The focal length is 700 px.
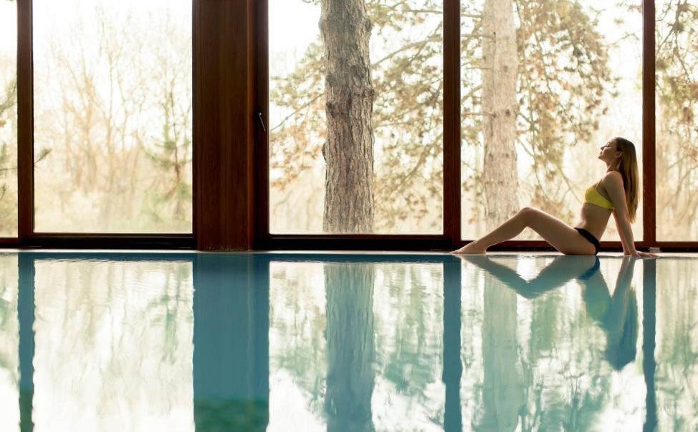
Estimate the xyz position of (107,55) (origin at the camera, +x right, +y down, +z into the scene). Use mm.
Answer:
(-1897, -1256, 5464)

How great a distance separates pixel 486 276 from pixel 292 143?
250 centimetres

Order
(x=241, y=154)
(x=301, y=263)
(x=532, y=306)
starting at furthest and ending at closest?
(x=241, y=154) > (x=301, y=263) > (x=532, y=306)

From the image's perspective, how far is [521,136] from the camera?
212 inches

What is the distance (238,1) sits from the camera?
507 centimetres

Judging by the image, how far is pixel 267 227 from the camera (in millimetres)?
5344

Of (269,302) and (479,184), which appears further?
(479,184)

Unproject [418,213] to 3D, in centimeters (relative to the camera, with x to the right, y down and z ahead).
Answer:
(53, -2, 529)

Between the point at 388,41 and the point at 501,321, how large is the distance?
3.79 meters

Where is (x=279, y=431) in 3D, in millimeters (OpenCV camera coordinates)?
(-99, 304, 983)

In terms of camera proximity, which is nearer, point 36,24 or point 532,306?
point 532,306

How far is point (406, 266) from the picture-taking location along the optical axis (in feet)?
12.9

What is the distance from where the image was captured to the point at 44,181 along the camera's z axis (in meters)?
5.51

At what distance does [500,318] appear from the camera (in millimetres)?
1976

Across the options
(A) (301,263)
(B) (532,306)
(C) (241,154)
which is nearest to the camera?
(B) (532,306)

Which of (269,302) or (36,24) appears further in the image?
(36,24)

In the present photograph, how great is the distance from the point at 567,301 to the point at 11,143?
4.72m

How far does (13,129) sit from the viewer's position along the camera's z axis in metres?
5.50

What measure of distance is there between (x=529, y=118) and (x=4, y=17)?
165 inches

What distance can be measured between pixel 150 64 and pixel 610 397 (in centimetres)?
495

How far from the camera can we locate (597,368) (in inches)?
52.9

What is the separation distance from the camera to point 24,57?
541 cm

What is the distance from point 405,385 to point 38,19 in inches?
208
